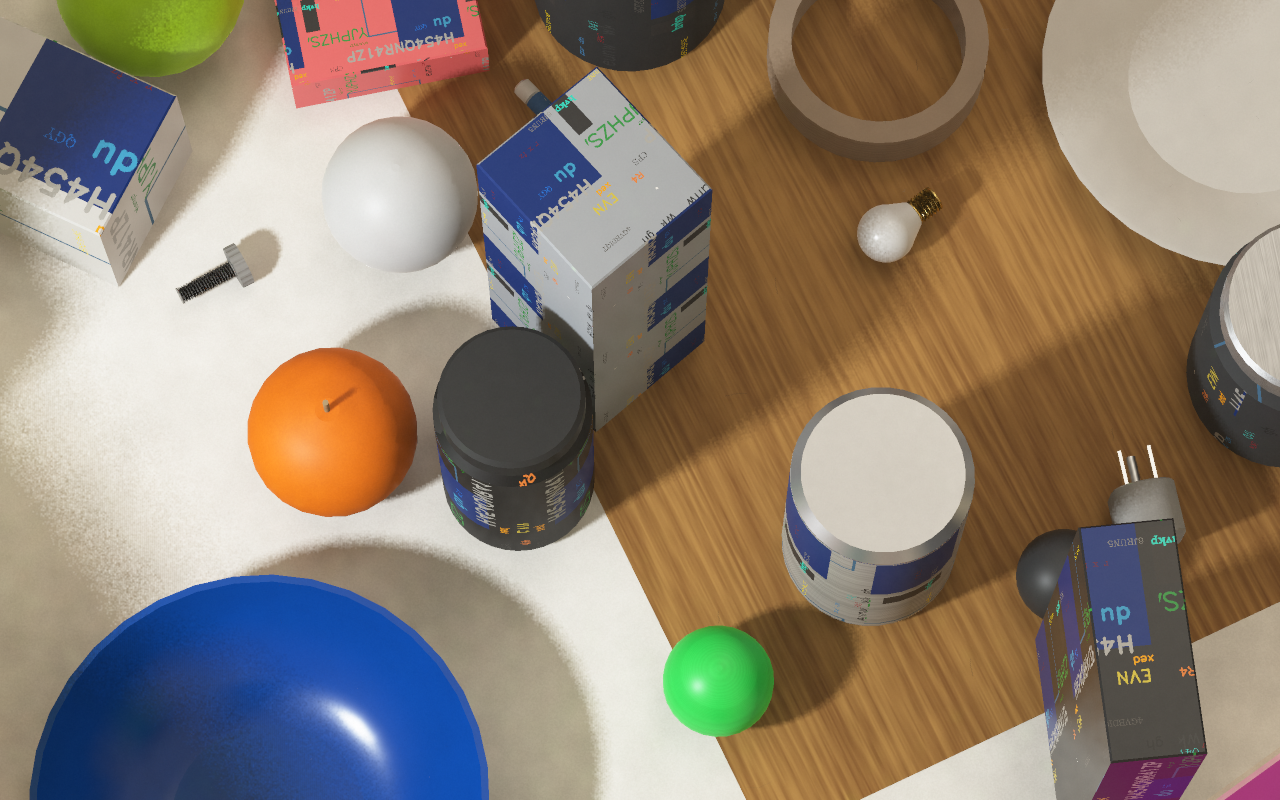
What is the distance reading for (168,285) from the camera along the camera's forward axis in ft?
6.000

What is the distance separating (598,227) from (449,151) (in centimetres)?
17.4

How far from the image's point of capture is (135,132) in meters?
1.776

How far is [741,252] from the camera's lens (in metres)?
1.833

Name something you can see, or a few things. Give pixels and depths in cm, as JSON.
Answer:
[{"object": "can", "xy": [876, 505], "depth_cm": 168.6}, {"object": "box", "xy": [1121, 668], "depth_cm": 159.3}]

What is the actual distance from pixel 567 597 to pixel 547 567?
1.6 centimetres

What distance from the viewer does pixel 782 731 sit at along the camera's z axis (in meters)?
1.772

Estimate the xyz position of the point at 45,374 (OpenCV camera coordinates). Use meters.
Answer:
(-0.255, -0.011, 1.817)

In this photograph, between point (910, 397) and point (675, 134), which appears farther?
point (675, 134)

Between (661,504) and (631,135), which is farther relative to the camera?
(661,504)

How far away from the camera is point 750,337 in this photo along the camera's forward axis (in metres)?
1.822

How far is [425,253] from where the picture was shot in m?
1.788

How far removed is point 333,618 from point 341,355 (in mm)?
110

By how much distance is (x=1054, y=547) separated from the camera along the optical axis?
1.756 meters

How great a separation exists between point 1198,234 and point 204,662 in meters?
0.463

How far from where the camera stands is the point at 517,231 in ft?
5.449

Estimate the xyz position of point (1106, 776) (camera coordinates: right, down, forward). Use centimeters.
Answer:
(17.7, 14.3, 160.6)
